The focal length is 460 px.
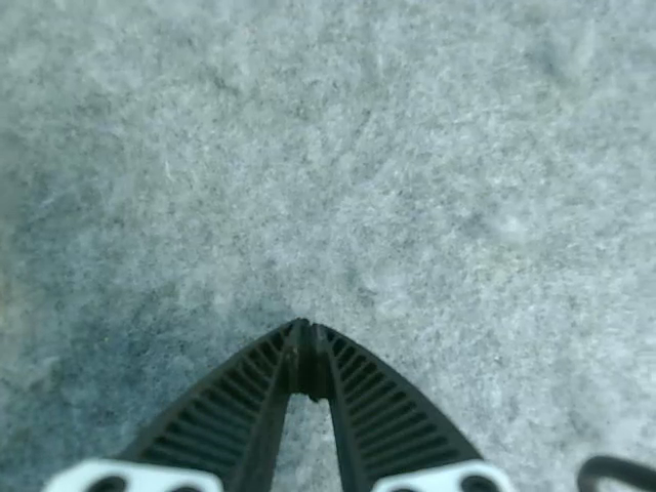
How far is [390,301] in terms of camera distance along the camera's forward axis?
137mm

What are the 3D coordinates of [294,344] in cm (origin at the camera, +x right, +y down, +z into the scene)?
(-1.1, 2.4, 11.3)

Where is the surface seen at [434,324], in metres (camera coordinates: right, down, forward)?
(0.028, 0.023, 0.136)

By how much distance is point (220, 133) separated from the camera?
0.147 metres

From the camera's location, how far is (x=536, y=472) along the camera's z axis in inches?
5.02

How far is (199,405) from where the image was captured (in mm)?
92

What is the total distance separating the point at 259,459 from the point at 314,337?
0.038 meters

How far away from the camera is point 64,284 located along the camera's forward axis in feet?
0.463

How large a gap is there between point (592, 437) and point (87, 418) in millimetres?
143

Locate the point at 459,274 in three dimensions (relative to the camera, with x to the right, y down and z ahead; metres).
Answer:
(0.036, 0.008, 0.138)

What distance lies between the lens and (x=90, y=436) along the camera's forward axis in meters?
0.134

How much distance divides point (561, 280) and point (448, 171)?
0.151 ft

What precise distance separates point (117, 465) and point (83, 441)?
74mm

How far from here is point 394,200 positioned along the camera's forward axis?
0.465 feet

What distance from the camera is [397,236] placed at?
0.140m

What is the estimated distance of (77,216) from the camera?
0.144 m

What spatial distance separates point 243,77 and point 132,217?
0.186 ft

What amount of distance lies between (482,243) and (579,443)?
0.200 feet
